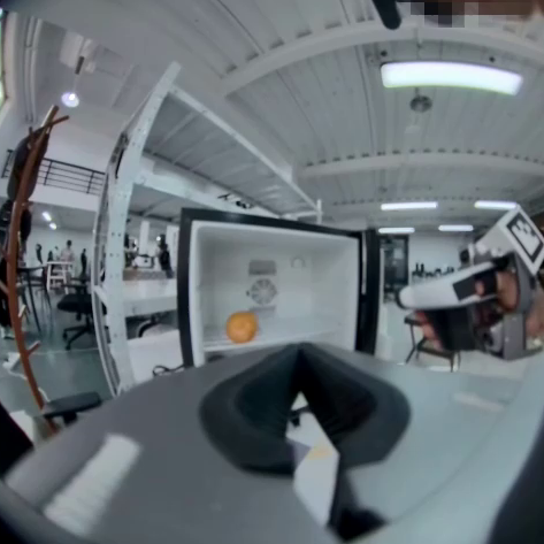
[request] I'm curious how wide the fruit seen at (240,328) is.
[reply] 6.6 cm.
[request] What distance is there between the fridge seen at (274,280) and the fruit seen at (240,328)?
[reply] 23.4 cm.
[request] Which is further into the scene, the fridge seen at (274,280) or the fruit seen at (240,328)?
[reply] The fridge.
